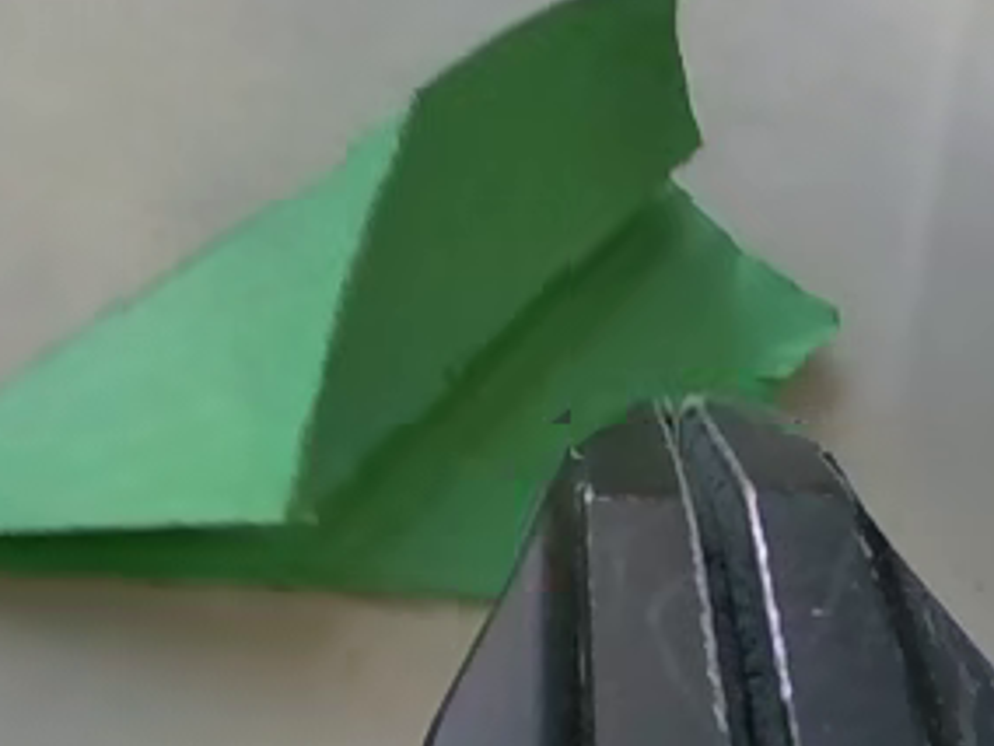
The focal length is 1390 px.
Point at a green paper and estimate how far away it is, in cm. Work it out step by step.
Pixel: (404, 387)
Edges: (225, 243), (463, 593)
Size in pixels = sqrt((463 - 225)^2 + (593 - 243)^2) = 423 px
Physical size ≈ 5.3 cm
Depth = focal length * physical size / size in pixels = 1390 * 5.3 / 423 = 17.4 cm
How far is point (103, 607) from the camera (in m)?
0.147
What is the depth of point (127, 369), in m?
0.159
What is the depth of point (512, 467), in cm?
18.6
